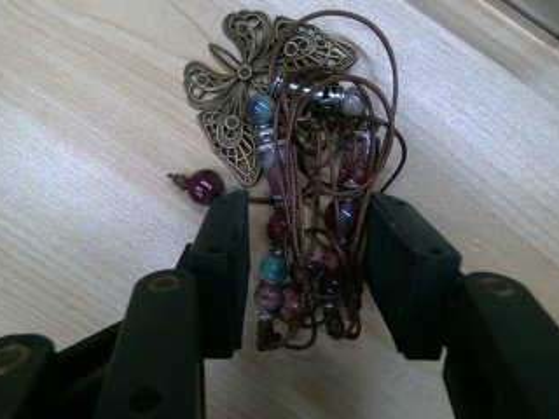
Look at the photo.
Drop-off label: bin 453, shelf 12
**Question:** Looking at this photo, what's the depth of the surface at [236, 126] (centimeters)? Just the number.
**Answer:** 10.9

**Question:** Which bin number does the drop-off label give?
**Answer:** The drop-off label gives bin 453.

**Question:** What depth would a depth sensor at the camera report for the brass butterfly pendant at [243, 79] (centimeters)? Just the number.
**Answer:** 10.8

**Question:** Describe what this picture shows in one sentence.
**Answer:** A black two-fingered gripper is positioned around a bundled brown-cord necklace with colorful beads and a bronze-toned butterfly pendant on a light wood-grain surface.

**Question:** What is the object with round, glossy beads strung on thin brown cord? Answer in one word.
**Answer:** Necklace

